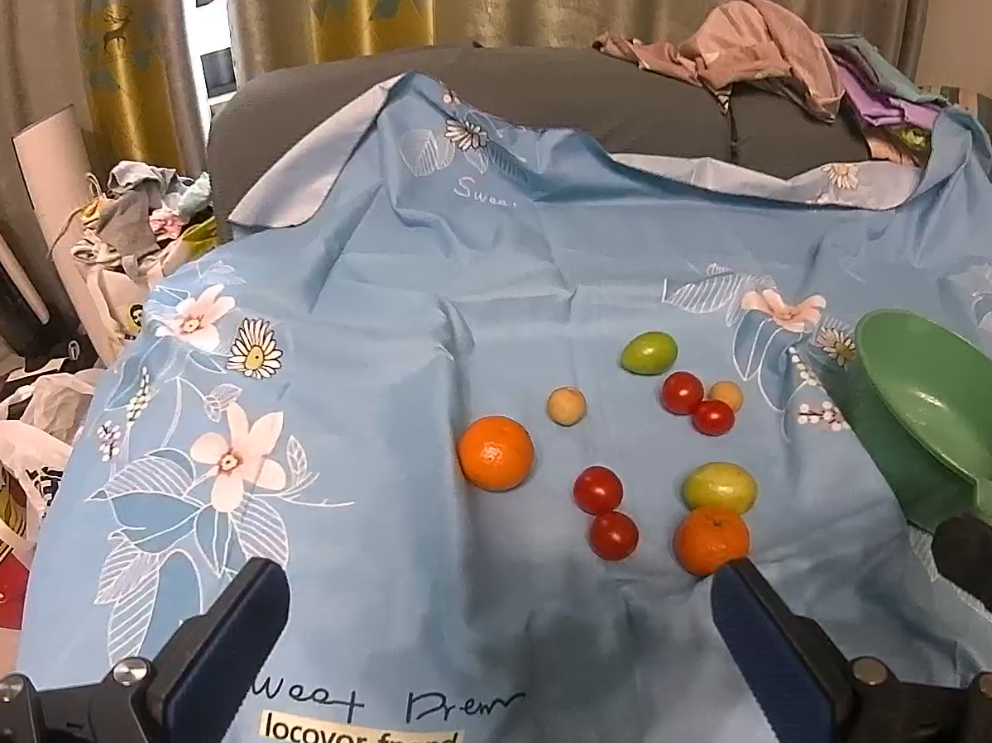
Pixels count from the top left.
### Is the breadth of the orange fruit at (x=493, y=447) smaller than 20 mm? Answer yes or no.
no

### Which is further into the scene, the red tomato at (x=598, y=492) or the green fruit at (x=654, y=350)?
green fruit

